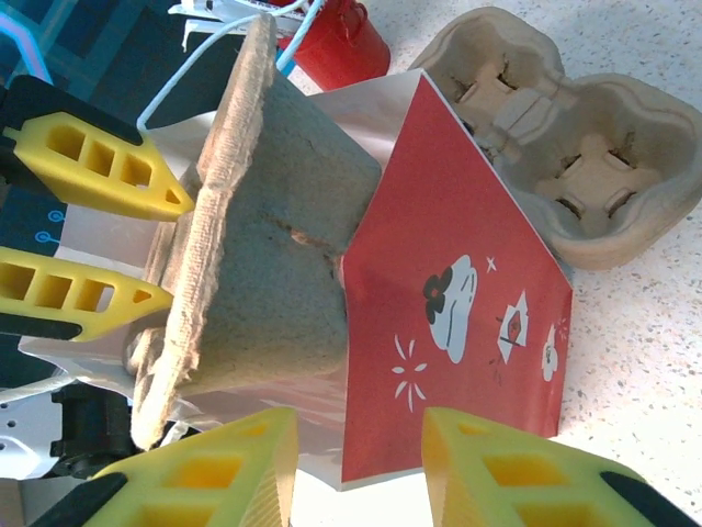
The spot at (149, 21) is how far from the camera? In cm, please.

53.5 centimeters.

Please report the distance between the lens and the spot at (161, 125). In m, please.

0.612 meters.

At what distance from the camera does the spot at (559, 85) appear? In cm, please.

27.9 centimeters.

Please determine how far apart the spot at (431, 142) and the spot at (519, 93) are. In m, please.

0.207 meters.

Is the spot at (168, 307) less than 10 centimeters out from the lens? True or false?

False.

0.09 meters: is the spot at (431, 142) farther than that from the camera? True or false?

True.

